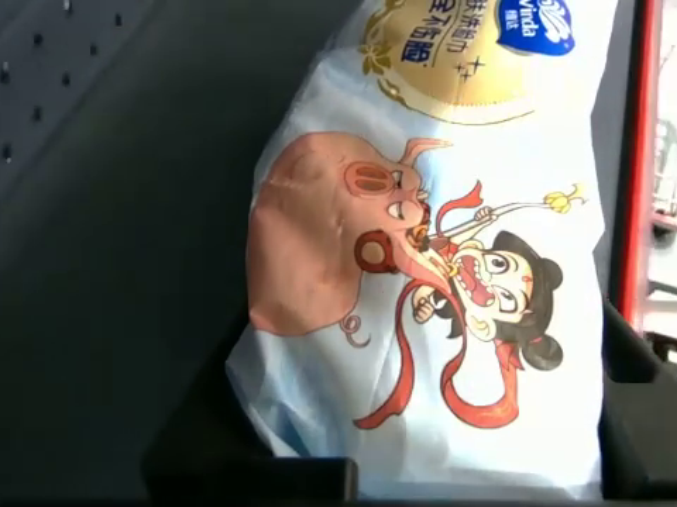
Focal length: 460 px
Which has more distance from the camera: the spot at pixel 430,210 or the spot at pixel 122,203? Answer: The spot at pixel 122,203
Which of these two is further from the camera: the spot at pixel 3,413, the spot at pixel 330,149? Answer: The spot at pixel 3,413
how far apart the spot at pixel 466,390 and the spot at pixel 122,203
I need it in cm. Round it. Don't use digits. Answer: Twenty-two centimetres
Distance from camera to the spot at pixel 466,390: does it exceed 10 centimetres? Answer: No
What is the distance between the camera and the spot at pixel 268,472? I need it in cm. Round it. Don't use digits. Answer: Seven centimetres
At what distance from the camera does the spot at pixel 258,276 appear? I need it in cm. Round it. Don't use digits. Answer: Eight centimetres
